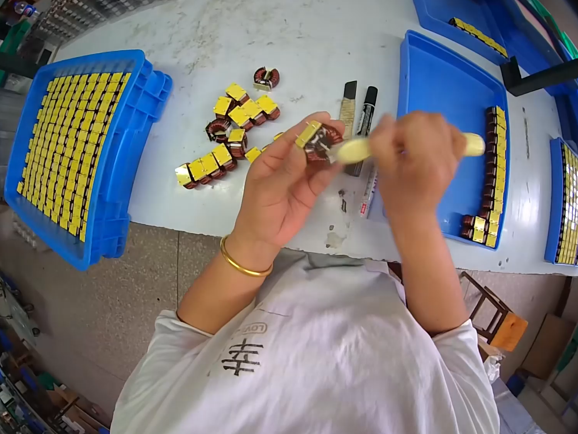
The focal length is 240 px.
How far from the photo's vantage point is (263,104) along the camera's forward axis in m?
0.28

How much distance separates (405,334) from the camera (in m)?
0.20

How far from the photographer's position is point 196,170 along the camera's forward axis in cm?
28.8

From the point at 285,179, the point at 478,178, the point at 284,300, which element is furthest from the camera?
the point at 478,178

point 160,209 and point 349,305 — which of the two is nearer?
point 349,305

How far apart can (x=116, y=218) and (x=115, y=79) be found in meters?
0.24

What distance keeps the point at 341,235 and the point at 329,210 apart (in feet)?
0.13

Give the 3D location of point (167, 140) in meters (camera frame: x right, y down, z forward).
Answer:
(-0.188, -0.121, 0.323)

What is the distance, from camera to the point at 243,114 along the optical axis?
28.1 cm

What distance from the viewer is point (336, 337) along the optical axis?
203 millimetres

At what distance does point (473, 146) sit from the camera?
16.9cm

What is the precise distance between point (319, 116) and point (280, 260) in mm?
261

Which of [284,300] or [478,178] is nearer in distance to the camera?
[284,300]

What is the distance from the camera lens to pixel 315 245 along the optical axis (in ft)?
1.07

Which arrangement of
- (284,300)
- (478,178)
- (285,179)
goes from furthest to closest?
(478,178)
(284,300)
(285,179)

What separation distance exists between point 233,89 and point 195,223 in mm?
198

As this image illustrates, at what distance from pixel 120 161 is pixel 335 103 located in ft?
1.01

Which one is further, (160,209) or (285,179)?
(160,209)

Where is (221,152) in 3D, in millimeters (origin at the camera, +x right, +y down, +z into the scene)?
(-85, -82, 284)

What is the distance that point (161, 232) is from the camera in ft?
3.52

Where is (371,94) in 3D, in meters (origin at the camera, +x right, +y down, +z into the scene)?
(0.122, -0.179, 0.298)

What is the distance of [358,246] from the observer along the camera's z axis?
32.4 centimetres

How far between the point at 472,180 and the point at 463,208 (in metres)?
0.05
